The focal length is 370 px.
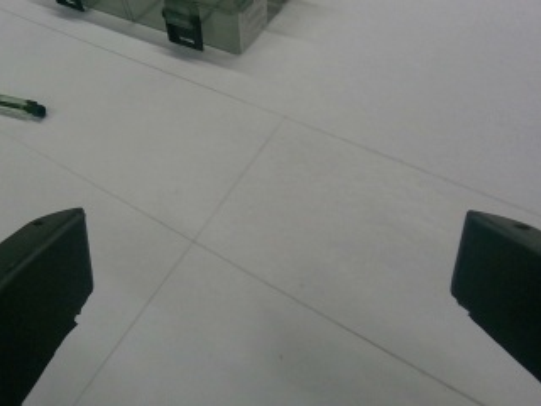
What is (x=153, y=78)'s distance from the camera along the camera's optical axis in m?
0.241

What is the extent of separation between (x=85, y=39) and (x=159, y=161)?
13.9 cm

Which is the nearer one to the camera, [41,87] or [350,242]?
[350,242]

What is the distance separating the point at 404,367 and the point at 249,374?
2.46 inches

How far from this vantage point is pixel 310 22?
0.266m

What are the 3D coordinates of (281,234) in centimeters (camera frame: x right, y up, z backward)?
(0.5, -1.5, -18.2)

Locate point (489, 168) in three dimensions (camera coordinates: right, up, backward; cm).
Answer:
(11.3, 1.8, -20.1)

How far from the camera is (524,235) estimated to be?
0.080m

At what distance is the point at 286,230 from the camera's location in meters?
0.183

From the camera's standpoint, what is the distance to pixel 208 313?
16.3 centimetres

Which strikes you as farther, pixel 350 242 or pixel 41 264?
pixel 350 242

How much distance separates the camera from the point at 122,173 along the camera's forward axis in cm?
20.2

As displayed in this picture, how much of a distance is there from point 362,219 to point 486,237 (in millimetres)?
101

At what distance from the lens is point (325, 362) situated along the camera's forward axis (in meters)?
0.153

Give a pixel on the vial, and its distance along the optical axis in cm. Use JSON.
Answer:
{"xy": [10, 104], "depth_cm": 22.2}

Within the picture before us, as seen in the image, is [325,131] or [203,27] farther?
[203,27]

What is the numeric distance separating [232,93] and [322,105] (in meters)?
0.056

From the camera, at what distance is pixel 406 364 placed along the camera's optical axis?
153 mm
